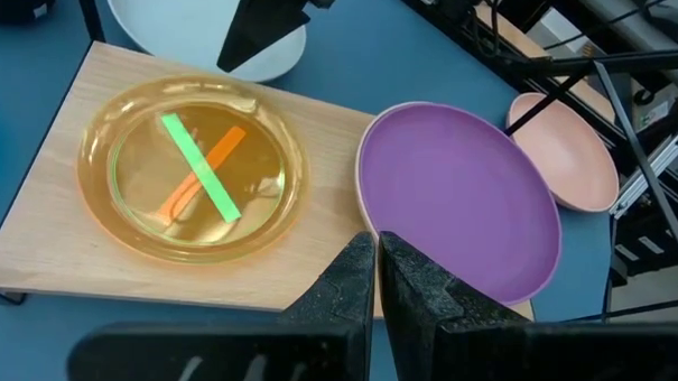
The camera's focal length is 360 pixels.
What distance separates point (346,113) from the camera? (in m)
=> Somewhere near 0.364 metres.
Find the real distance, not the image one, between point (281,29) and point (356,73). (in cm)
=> That's roughly 20.8 centimetres.
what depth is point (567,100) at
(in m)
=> Roughly 0.621 metres from the viewpoint.
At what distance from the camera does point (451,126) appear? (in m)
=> 0.357 metres.
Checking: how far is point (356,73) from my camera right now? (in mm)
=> Maybe 460 millimetres.
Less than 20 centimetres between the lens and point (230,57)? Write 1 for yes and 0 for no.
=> 0
